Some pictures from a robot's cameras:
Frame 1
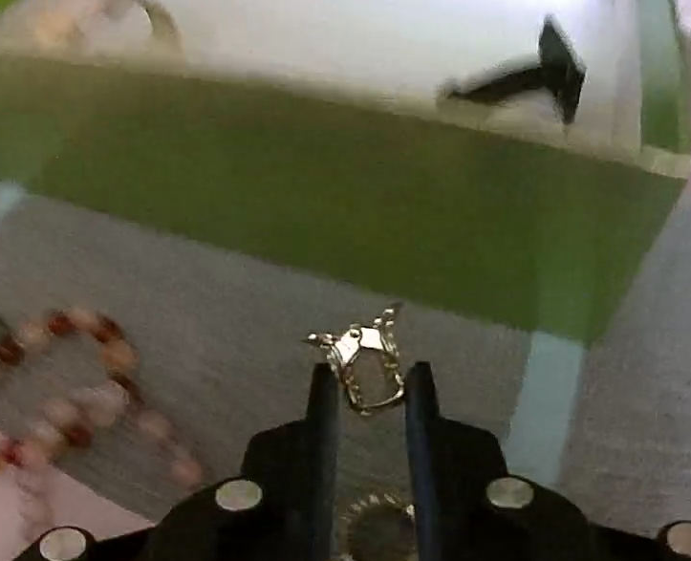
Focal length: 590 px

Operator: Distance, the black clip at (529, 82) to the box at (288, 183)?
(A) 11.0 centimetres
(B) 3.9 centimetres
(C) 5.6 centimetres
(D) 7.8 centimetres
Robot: (A)
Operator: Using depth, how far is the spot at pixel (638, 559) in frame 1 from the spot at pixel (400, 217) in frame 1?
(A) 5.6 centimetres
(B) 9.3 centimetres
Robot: (B)
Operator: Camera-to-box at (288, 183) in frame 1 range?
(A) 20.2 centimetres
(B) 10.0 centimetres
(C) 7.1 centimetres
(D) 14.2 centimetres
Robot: (D)
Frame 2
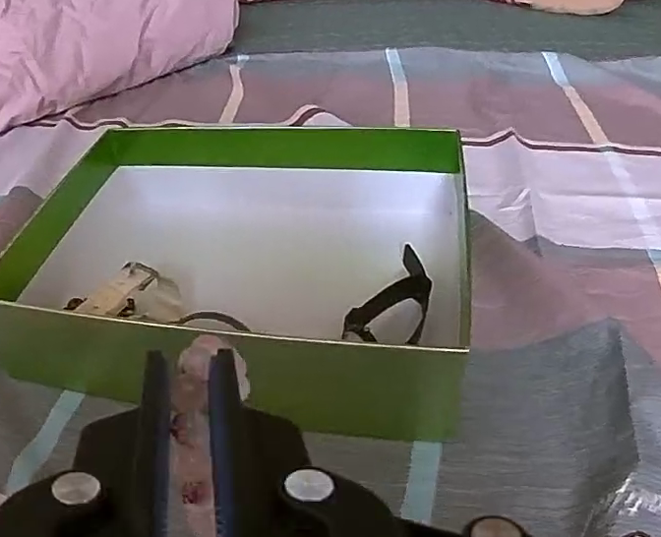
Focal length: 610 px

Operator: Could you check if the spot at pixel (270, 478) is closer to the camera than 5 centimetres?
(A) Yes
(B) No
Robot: (B)
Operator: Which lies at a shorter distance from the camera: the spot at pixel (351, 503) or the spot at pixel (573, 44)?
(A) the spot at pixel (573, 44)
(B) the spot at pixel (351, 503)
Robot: (B)
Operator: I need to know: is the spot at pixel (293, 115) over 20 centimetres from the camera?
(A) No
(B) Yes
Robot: (B)
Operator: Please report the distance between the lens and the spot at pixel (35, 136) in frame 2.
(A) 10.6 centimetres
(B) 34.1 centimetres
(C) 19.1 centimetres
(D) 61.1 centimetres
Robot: (D)
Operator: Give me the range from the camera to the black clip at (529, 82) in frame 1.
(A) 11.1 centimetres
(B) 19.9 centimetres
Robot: (B)
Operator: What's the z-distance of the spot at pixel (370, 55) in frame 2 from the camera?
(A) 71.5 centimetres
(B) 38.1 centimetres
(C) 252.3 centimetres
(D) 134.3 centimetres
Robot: (A)
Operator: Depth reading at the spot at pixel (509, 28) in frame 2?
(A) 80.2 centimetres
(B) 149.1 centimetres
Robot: (A)
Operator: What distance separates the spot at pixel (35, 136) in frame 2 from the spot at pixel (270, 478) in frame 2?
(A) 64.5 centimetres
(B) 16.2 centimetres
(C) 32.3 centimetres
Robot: (A)
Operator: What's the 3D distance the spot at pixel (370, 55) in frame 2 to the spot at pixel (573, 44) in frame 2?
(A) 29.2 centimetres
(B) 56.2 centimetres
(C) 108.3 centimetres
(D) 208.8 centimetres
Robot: (A)
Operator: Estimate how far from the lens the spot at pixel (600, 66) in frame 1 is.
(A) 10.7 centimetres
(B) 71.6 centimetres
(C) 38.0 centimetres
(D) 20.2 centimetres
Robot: (D)
